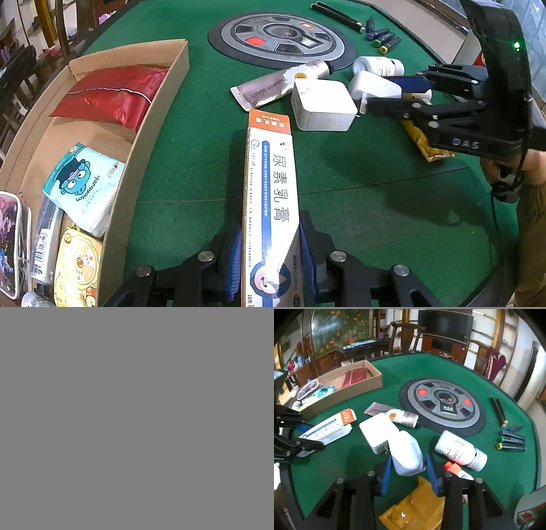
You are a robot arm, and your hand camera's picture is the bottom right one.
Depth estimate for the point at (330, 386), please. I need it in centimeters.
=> 21.6 cm
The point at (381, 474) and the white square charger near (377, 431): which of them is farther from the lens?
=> the white square charger near (377, 431)
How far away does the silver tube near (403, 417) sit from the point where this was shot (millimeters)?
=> 168 mm
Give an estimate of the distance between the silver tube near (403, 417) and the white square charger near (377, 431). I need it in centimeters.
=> 4.8 cm
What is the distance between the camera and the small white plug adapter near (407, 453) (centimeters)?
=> 10.5 cm
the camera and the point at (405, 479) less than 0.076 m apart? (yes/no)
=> no
